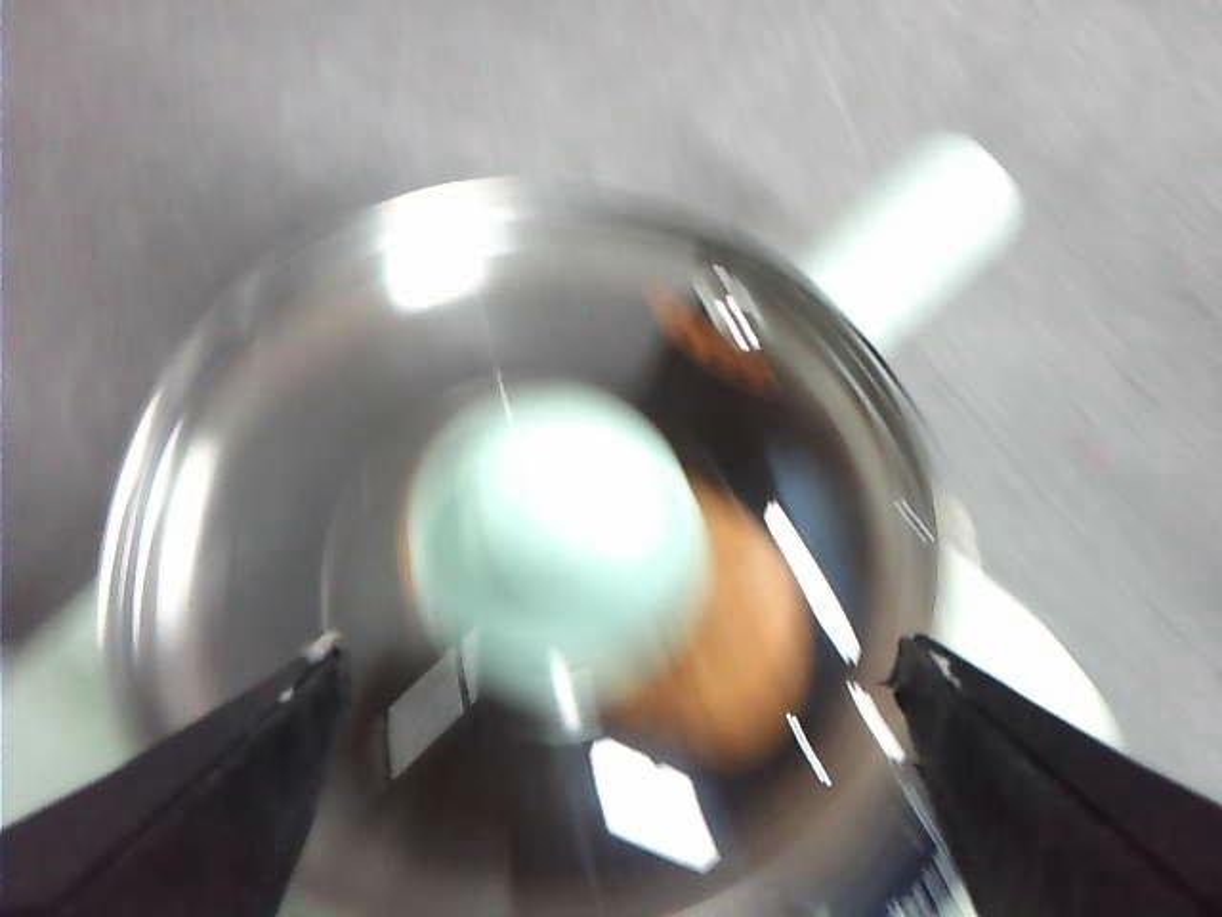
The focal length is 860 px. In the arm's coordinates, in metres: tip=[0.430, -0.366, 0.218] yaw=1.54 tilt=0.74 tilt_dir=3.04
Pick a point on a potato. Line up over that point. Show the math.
Potato: pixel (736, 640)
Going straight down, the gripper lands at: (618, 701)
Gap right in the image ~ 0.025 m
Gap up in the image ~ 0.013 m
Image right, in the arm's axes = (cos(yaw), sin(yaw)) = (cos(1.54), sin(1.54)) = (0.031, 1.000)
Image up, in the arm's axes = (-sin(yaw), cos(yaw)) = (-1.000, 0.031)
Move = gap right * image right + gap up * image up = 0.025 * (0.031, 1.000) + 0.013 * (-1.000, 0.031) = (-0.012, 0.025) m
Target = tip + move = (0.430, -0.366) + (-0.012, 0.025) = (0.418, -0.341) m
Distance to move = sqrt((-0.012)**2 + 0.025**2) = 0.028 m
Lined up before moving (within 0.02 m)? 0.028 >= 0.02, so no
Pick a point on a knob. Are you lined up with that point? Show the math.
Knob: pixel (554, 535)
Going straight down, the gripper lands at: (618, 701)
Gap right in the image ~ -0.011 m
Gap up in the image ~ 0.021 m
Image right, in the arm's axes = (cos(yaw), sin(yaw)) = (cos(1.54), sin(1.54)) = (0.031, 1.000)
Image up, in the arm's axes = (-sin(yaw), cos(yaw)) = (-1.000, 0.031)
Move = gap right * image right + gap up * image up = -0.011 * (0.031, 1.000) + 0.021 * (-1.000, 0.031) = (-0.021, -0.010) m
Target = tip + move = (0.430, -0.366) + (-0.021, -0.010) = (0.409, -0.376) m
Distance to move = sqrt((-0.021)**2 + (-0.010)**2) = 0.023 m
Lined up (within 0.02 m)? 0.023 >= 0.02, so no
